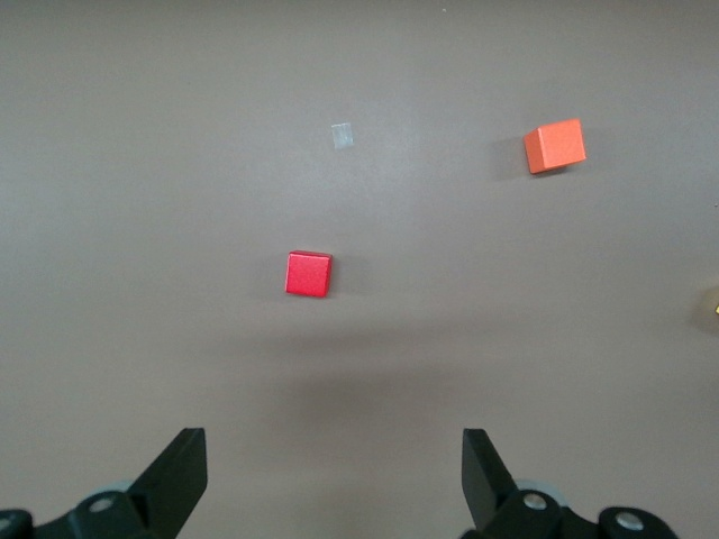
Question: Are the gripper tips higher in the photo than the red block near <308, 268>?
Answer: No.

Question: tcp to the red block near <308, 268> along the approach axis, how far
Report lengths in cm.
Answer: 35.8 centimeters.

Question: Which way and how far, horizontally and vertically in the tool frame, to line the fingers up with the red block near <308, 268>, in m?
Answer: 0.055 meters to the left, 0.038 meters up.

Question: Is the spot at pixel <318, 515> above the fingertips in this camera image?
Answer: No.

